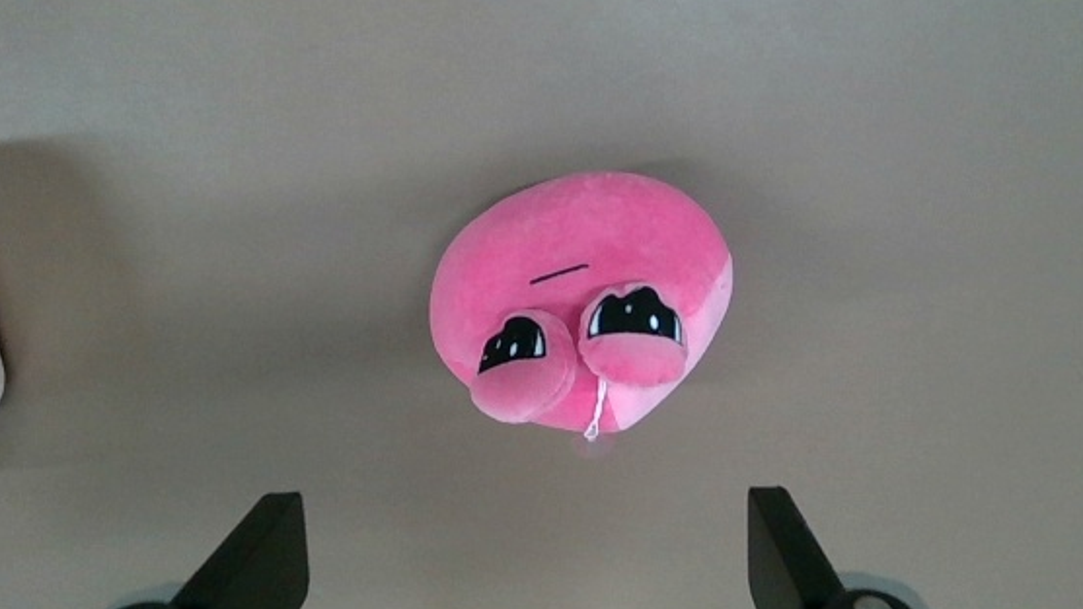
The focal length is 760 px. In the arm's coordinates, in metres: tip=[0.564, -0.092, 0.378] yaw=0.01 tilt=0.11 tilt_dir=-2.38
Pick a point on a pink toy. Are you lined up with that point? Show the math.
Pink toy: at (579, 300)
Going straight down, the gripper lands at: (590, 248)
Error right in the picture ≈ -0.005 m
Error up in the picture ≈ -0.025 m
Picture right, in the arm's axes = (cos(yaw), sin(yaw)) = (cos(0.01), sin(0.01)) = (1.000, 0.010)
Picture up, in the arm's axes = (-sin(yaw), cos(yaw)) = (-0.010, 1.000)
Move = error right × picture right + error up × picture up = -0.005 × (1.000, 0.010) + (-0.025) × (-0.010, 1.000) = (-0.005, -0.025) m
Goal = tip + move = (0.564, -0.092) + (-0.005, -0.025) = (0.559, -0.117) m
Distance to move = √((-0.005)² + (-0.025)²) = 0.025 m
Lined up (within 0.02 m)? 0.025 ≥ 0.02, so no
